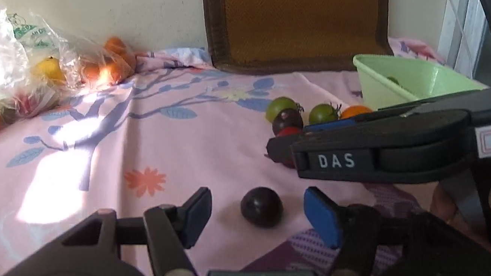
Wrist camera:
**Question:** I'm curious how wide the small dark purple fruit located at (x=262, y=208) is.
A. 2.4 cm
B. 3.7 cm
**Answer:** A. 2.4 cm

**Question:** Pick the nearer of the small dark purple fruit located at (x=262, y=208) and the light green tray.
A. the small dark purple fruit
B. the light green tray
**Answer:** A. the small dark purple fruit

